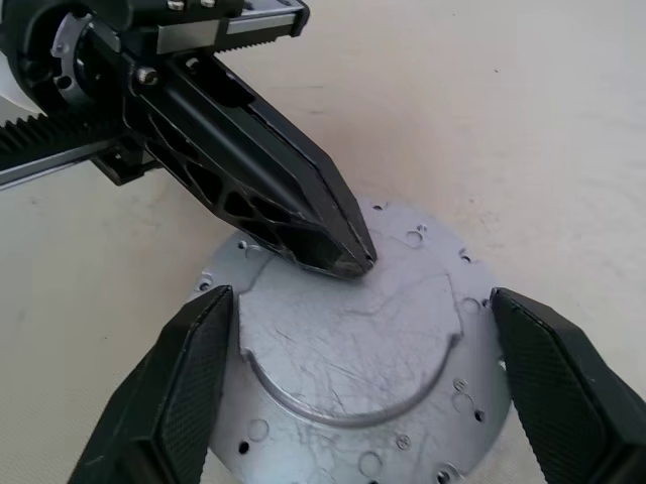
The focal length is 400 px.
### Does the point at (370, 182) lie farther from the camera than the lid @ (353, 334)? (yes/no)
Yes

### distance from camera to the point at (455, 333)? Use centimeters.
9.5 cm

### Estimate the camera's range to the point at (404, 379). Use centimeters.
8.9 cm

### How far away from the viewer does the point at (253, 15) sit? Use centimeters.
11.0 cm

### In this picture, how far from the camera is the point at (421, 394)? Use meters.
0.088 m

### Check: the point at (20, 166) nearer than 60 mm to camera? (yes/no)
No

